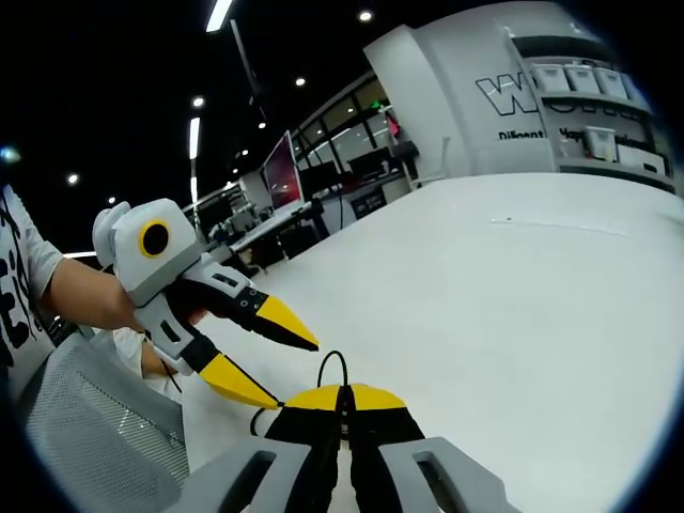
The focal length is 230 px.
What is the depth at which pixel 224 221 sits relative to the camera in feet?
9.93

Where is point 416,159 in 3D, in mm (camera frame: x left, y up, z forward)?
(-782, 1225, 2150)

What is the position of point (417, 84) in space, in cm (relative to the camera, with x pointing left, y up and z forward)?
(-74.4, 191.0, 161.9)

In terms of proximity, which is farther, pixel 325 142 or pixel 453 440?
pixel 325 142

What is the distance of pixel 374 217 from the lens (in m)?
0.70

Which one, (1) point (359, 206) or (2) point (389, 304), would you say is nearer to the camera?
(2) point (389, 304)

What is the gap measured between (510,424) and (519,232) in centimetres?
31.5

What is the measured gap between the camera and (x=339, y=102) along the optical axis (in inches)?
119.37

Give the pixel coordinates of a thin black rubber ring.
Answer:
(332, 355)

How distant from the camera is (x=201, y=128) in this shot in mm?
2199

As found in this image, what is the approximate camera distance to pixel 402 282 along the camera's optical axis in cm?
29.8

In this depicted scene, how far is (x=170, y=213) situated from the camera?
0.416 feet

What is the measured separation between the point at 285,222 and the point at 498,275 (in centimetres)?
56.6

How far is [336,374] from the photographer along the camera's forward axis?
7.62 inches

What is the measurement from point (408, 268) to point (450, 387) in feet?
0.69

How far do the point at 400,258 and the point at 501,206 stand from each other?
297 mm

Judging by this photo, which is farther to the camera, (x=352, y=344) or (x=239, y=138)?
(x=239, y=138)

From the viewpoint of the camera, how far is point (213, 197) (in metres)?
4.18
